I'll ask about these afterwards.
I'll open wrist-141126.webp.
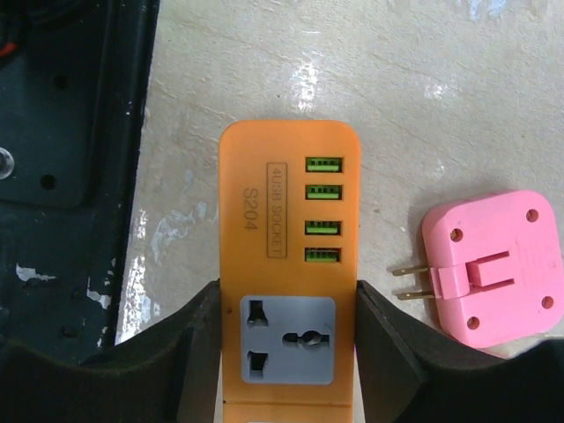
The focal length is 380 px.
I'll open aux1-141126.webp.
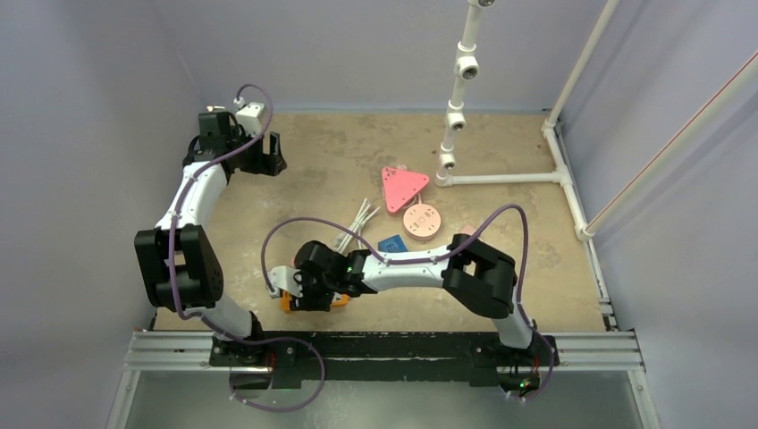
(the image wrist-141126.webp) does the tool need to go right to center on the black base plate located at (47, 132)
No.
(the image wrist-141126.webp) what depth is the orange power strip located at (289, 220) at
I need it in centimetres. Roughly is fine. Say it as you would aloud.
Twelve centimetres.
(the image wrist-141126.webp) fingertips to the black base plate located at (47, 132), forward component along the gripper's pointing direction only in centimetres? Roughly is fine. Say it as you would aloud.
Five centimetres.
